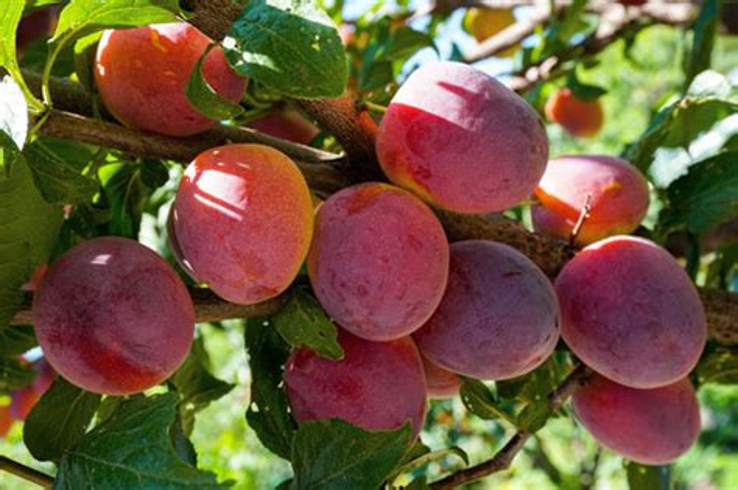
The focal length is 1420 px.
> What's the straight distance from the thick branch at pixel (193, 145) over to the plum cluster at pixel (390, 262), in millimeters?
73
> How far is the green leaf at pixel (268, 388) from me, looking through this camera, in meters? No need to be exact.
0.44
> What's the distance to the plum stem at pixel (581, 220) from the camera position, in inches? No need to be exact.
19
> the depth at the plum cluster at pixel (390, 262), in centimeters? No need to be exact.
41
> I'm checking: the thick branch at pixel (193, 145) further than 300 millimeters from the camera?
Yes.
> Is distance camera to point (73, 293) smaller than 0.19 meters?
No.
